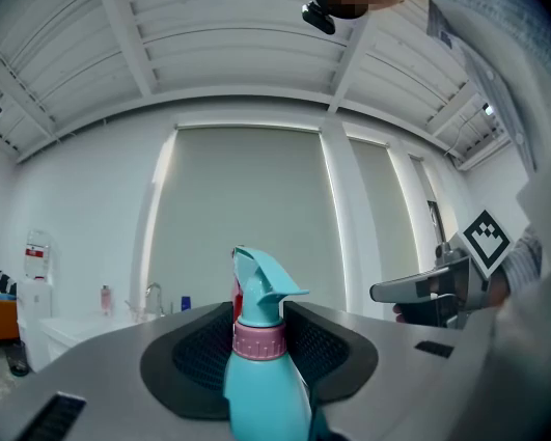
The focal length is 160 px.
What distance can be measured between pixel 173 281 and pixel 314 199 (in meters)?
1.301

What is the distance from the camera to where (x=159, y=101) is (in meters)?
1.118

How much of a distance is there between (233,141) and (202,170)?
1.445 feet

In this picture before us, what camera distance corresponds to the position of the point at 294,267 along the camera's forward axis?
1135mm

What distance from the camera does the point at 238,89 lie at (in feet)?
4.025

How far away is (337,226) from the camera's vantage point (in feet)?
4.304

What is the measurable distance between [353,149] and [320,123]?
482 millimetres

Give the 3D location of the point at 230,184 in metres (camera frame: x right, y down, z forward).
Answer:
(-0.371, -0.308, 1.260)

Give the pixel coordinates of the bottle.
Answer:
(266, 393)

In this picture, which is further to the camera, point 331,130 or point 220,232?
point 331,130

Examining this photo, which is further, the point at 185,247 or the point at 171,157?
the point at 171,157

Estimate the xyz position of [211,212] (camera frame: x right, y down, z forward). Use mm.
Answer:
(-500, -67, 1155)

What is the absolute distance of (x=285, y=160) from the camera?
1.436m

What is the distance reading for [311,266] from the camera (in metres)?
1.163

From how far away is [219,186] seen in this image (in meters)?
1.236

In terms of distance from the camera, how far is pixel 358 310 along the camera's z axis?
3.287 feet

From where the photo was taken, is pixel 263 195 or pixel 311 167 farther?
pixel 311 167

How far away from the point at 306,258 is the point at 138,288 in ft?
4.115
